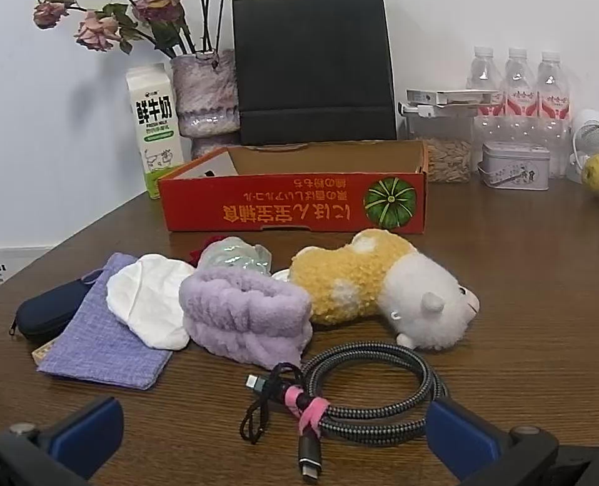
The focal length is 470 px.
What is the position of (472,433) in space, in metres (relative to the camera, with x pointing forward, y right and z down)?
(0.098, 0.042, 0.044)

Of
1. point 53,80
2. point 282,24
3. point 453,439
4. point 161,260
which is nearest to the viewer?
point 453,439

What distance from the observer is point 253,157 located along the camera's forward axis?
2.503 feet

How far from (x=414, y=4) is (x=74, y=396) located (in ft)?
2.560

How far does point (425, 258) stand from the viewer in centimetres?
32.9

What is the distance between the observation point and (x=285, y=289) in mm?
298

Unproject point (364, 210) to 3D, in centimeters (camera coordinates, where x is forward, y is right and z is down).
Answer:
(51.7, 7.3, -3.7)

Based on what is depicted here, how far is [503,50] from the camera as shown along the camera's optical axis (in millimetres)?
719

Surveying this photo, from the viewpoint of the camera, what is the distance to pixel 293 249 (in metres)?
0.497

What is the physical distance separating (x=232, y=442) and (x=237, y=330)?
8.0 centimetres

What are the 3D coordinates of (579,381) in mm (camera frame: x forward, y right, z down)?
(255, 185, 86)

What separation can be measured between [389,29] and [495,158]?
0.979ft

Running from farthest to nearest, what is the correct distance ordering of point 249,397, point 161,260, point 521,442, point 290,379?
point 161,260
point 249,397
point 290,379
point 521,442

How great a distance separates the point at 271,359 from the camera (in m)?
0.292

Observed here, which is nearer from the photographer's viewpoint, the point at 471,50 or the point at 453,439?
the point at 453,439

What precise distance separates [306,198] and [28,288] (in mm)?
341

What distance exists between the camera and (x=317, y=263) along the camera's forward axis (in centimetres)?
33.4

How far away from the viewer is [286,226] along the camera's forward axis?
55.0cm

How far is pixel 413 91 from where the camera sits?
2.390ft

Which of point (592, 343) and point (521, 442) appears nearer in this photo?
point (521, 442)

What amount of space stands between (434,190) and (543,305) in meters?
0.354

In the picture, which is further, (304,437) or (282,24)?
(282,24)

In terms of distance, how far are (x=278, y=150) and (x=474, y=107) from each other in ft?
1.039
